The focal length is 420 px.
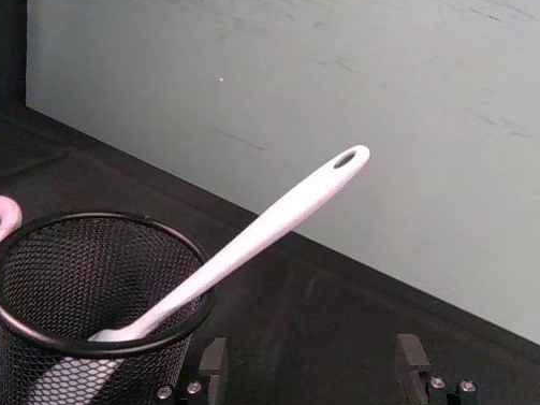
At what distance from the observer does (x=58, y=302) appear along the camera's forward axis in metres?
0.21

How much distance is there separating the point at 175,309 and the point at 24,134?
1.188ft

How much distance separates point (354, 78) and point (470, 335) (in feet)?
1.39

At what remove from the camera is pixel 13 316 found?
0.14 m

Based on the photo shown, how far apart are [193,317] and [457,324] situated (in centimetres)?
30.4

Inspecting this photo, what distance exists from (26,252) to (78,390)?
6.5 cm

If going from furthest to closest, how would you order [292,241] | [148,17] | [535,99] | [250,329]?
[148,17] → [535,99] → [292,241] → [250,329]

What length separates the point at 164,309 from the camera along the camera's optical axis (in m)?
0.18

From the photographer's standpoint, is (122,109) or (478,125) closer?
(478,125)

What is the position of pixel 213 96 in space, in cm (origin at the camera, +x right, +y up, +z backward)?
(-10.0, 18.9, -74.9)

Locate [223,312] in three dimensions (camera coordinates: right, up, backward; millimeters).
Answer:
(-35, -83, -322)

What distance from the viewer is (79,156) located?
1.458 feet

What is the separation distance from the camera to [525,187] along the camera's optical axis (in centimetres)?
63.1

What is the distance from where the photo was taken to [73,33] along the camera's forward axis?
2.615 feet

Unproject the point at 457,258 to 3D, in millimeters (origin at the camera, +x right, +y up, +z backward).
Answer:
(321, -95, -712)

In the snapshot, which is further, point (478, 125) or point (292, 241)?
point (478, 125)

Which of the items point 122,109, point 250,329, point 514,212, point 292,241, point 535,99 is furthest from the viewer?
point 122,109

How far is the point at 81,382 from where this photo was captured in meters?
0.15

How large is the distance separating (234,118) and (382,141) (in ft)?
0.86

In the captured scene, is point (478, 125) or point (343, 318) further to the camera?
point (478, 125)

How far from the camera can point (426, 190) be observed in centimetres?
68.5

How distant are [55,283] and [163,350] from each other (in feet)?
0.25

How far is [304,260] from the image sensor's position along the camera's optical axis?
40.5 centimetres
